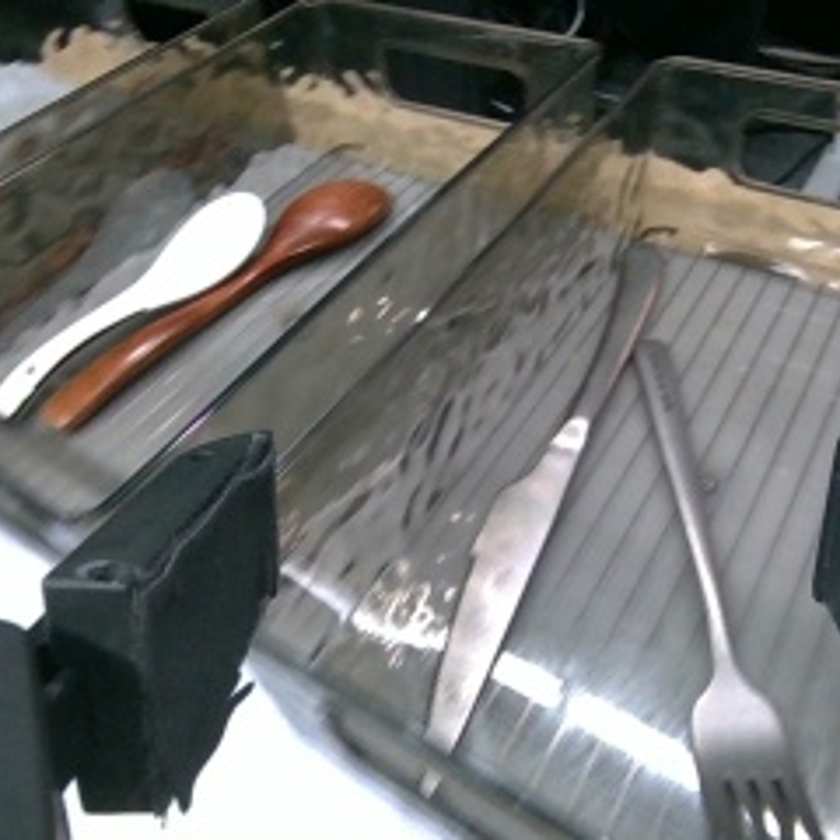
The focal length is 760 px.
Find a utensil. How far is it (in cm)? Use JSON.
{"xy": [341, 208], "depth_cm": 34.6}
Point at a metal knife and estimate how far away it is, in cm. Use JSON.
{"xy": [526, 505], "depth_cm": 24.3}
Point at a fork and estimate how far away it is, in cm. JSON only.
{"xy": [757, 806], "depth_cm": 18.5}
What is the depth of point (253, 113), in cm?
37.6
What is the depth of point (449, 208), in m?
0.243
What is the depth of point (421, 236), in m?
0.237
